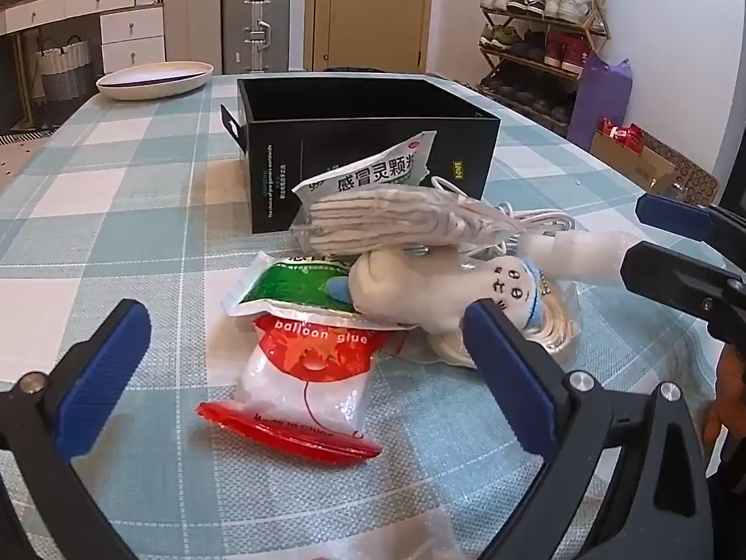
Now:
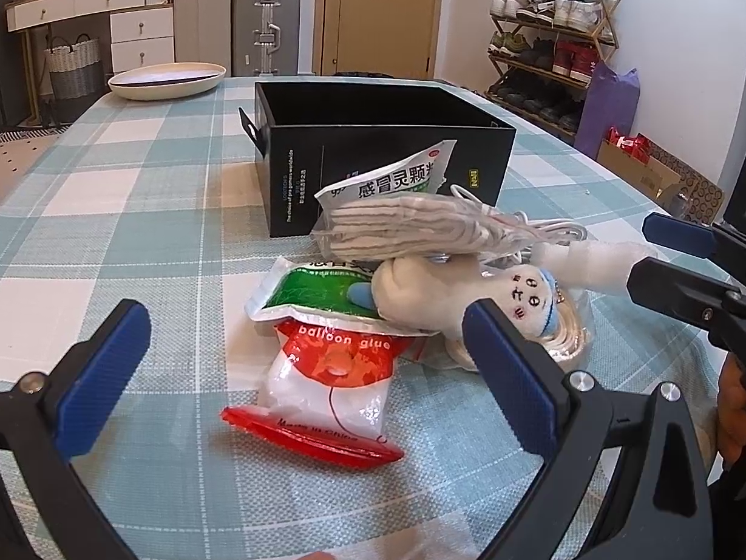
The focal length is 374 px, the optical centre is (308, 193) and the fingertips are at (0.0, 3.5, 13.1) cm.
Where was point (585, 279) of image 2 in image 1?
[572, 270]
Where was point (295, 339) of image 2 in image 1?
[271, 334]
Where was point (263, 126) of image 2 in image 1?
[244, 122]
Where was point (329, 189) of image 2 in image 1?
[307, 183]
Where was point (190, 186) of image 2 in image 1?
[175, 184]
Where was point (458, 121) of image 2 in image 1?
[442, 113]
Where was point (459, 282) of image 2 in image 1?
[437, 274]
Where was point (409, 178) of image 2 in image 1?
[389, 170]
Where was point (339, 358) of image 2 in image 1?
[315, 353]
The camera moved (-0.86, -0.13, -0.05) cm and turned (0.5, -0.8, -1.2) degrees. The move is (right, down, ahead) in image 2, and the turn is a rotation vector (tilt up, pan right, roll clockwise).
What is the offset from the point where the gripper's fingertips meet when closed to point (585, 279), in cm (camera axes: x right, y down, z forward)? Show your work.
In image 1: (572, 270)
Lens distortion: too large to triangulate
Depth by eye ~ 14.8 cm
Right of the camera ~ 14.1 cm
Down from the camera ~ 4.4 cm
Offset = (right, down, depth) - fingertips = (14.1, 4.4, 14.8) - (0.0, 3.5, 13.1) = (14.1, 0.9, 1.7) cm
Between the fingers? no
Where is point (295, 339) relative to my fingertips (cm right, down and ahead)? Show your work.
In image 1: (271, 334)
Lens distortion: small
Corrected for the turn = (271, 334) rotated by (-0.5, 0.8, 1.2) degrees = (273, 337)
Shift in x = 273 - 295 = -22 px
Pixels from centre = 273 - 308 = -35 px
Depth = (focal length * move right - pixels from centre * move ahead) / shift = (374 * (-0.86) - (-35) * (-0.05)) / (-22) = (-321.64 - 1.75) / (-22) = -323.39 / (-22) = 14.7 cm
Right of the camera ~ -0.6 cm
Down from the camera ~ 6.1 cm
Offset = (right, down, depth) - fingertips = (-0.6, 6.1, 14.7) - (0.0, 3.5, 13.1) = (-0.6, 2.6, 1.6) cm
Between the fingers? no
